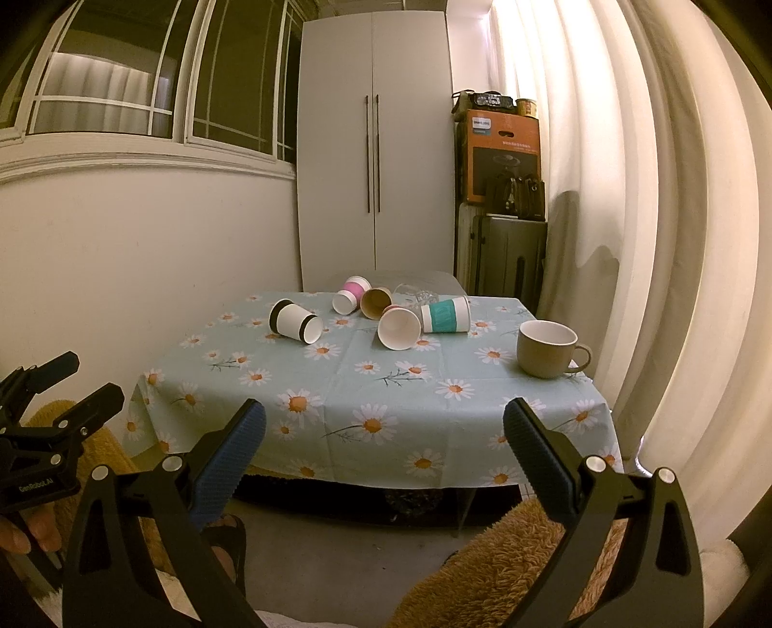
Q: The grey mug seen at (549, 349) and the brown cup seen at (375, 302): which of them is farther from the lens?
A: It's the brown cup.
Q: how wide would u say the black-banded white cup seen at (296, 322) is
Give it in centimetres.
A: Just about 6.4 centimetres.
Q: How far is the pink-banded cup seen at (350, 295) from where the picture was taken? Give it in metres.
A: That's 0.673 metres.
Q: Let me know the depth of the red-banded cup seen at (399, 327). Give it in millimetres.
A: Approximately 513 millimetres.
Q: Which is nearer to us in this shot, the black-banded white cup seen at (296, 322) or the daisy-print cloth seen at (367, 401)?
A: Closer: the daisy-print cloth
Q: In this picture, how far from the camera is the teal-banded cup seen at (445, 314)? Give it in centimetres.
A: Depth: 55.1 centimetres.
